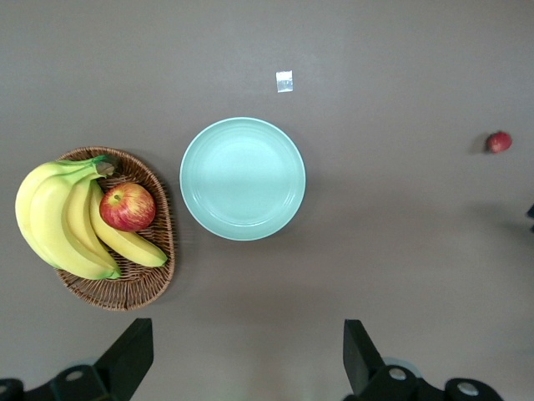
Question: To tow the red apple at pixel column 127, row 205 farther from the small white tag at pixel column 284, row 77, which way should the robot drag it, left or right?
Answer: left

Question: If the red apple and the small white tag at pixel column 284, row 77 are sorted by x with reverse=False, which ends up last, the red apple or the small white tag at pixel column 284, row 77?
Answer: the small white tag

